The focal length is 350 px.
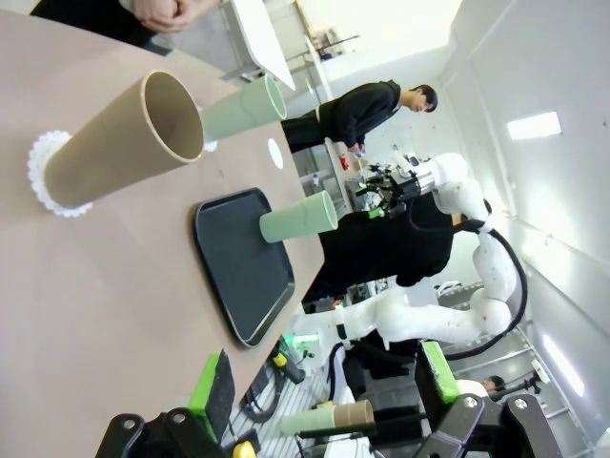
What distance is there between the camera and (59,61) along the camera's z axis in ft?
1.024

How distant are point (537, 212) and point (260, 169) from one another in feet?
11.343

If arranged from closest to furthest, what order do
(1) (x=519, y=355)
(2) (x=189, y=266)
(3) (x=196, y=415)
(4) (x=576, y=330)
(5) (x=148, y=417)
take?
(3) (x=196, y=415) → (5) (x=148, y=417) → (2) (x=189, y=266) → (4) (x=576, y=330) → (1) (x=519, y=355)

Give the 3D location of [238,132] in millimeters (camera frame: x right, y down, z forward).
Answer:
(-117, -189, 615)

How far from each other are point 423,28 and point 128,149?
441.5cm

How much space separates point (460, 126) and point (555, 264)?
99.10 inches

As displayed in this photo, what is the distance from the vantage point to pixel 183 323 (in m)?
0.439

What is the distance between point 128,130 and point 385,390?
4229 mm

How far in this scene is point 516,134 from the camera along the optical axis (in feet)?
10.214

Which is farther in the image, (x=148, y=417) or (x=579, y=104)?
(x=579, y=104)

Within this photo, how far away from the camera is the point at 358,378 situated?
8.264ft

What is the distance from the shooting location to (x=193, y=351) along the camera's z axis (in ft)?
1.448

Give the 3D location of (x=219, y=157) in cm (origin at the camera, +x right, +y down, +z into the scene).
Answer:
(-16.7, -15.5, 67.7)

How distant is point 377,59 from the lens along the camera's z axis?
364.4 cm

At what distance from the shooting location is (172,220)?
0.481 m

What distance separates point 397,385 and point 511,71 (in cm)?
370.5

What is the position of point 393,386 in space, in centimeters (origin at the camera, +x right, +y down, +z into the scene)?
(108.3, 181.4, 380.0)

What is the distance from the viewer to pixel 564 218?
2628mm

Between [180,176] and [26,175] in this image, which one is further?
[180,176]

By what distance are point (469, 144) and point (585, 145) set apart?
2.517 meters

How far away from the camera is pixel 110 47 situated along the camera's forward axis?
16.14 inches

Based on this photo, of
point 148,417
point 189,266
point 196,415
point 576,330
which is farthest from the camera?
point 576,330

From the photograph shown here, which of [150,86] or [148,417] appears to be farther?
[148,417]
